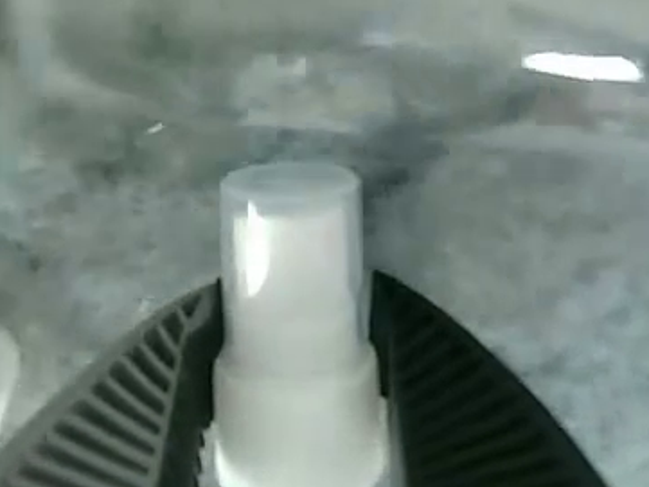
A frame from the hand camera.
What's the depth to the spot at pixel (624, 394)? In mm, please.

142

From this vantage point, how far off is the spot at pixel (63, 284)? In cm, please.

12.5

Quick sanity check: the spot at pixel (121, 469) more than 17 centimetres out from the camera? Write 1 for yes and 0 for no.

0

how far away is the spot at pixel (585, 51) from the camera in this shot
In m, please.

0.103

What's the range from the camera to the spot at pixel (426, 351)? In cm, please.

10.9

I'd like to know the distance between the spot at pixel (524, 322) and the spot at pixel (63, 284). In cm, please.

7.3

